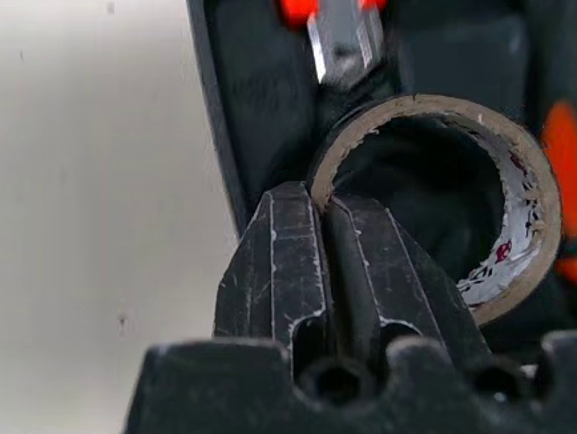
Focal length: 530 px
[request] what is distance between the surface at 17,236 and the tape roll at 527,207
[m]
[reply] 0.141 meters
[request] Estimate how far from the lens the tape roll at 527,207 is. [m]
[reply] The camera is 0.117 meters from the tape roll at 527,207.
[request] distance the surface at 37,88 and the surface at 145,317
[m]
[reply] Best guess: 0.078 meters.
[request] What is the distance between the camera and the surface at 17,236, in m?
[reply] 0.158 meters from the camera.
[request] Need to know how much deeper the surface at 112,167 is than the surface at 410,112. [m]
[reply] My estimate is 0.045 meters.
